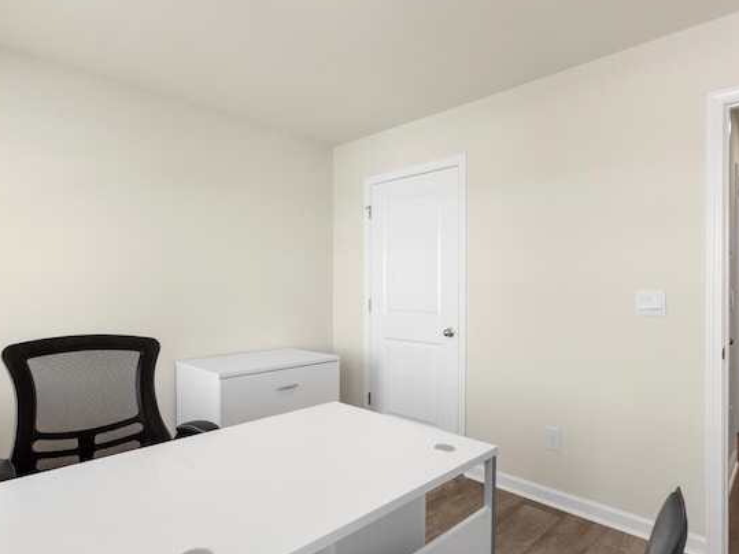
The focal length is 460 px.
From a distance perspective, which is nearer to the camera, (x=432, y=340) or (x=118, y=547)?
(x=118, y=547)

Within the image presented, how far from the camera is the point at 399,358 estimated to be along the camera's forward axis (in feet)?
11.0

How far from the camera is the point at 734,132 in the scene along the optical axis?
2802 mm

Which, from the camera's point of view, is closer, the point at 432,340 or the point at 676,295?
the point at 676,295

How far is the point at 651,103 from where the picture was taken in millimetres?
2262

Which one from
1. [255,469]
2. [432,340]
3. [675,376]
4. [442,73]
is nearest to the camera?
[255,469]

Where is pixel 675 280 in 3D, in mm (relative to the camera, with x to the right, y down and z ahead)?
(1416, 18, 2175)

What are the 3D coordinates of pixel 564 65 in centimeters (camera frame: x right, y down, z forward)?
(102, -111, 249)

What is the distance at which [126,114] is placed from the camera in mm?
2670

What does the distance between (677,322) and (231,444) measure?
6.65 ft

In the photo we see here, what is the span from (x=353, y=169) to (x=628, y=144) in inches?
78.1

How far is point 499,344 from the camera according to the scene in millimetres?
2777

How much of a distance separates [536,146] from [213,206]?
2.04m

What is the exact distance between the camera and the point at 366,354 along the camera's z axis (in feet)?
11.7

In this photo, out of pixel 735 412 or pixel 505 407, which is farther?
pixel 735 412

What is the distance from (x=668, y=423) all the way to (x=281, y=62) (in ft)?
8.55

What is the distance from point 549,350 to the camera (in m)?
2.57

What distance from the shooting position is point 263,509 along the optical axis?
992 millimetres

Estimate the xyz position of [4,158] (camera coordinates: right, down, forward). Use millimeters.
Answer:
(-1800, -583, 2257)

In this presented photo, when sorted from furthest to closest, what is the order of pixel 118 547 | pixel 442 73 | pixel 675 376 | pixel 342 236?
1. pixel 342 236
2. pixel 442 73
3. pixel 675 376
4. pixel 118 547

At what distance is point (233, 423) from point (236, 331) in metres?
0.77

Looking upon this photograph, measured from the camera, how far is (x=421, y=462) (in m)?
1.28

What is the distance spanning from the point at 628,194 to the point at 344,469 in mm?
1967
